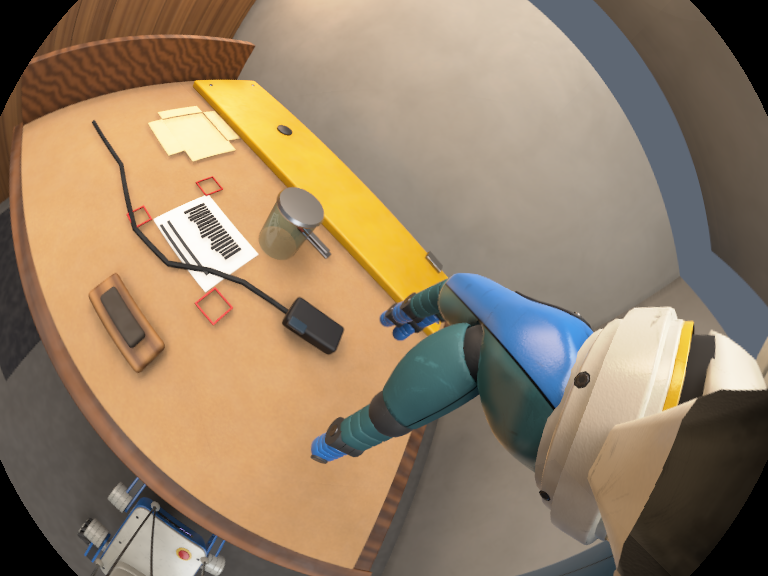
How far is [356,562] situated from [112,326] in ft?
1.995

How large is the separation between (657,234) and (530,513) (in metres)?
1.493

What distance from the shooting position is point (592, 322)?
1152 millimetres

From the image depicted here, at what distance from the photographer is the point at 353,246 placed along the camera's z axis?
0.673m

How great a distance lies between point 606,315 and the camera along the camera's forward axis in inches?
42.94

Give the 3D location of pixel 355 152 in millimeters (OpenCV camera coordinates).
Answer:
(-146, -694, 1167)

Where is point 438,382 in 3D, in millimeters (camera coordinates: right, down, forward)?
(18, 32, 80)

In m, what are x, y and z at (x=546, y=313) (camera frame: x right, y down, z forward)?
(0.048, 0.007, 0.064)

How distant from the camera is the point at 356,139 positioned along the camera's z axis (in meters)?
1.125

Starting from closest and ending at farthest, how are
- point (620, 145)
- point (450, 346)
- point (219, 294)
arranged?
point (450, 346) < point (219, 294) < point (620, 145)

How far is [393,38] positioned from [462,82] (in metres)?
0.398

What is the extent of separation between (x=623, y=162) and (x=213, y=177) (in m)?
1.556

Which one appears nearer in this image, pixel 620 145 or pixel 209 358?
pixel 209 358

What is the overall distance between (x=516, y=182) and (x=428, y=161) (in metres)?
0.422

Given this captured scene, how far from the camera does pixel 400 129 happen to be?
103.1 centimetres

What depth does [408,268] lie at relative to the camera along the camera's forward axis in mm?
804

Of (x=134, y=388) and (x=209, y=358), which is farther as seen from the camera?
(x=209, y=358)

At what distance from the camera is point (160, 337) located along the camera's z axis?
0.937 ft

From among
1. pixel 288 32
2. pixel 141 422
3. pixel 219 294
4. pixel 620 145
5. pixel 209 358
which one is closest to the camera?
pixel 141 422

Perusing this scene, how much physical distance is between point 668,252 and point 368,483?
5.666 feet

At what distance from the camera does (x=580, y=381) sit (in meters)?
0.040

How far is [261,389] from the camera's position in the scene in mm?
372

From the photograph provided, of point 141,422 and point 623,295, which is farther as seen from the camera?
point 623,295
